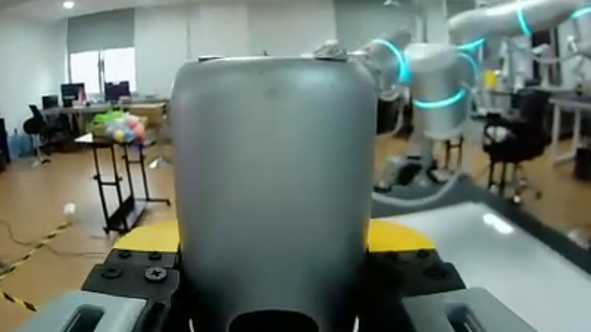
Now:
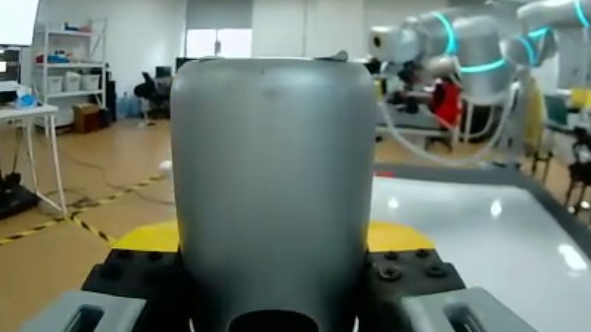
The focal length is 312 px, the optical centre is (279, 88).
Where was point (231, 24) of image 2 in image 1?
[113, 44]
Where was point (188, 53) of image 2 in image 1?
[73, 79]
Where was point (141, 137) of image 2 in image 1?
[39, 178]
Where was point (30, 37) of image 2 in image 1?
out of view
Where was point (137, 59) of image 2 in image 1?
[22, 91]
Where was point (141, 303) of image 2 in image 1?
on the gripper
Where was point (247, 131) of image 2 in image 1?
moved
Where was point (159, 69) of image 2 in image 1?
[45, 100]
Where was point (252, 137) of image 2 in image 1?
moved
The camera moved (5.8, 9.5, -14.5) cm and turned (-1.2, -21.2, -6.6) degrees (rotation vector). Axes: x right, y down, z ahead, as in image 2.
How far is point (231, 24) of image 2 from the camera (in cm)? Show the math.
Same point in image 1: (113, 44)
Lens distortion: too large to triangulate
Depth by eye ≈ 551.6 cm
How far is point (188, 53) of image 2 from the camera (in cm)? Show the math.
Same point in image 1: (73, 79)
Lens distortion: too large to triangulate
Depth by eye ≈ 577.2 cm
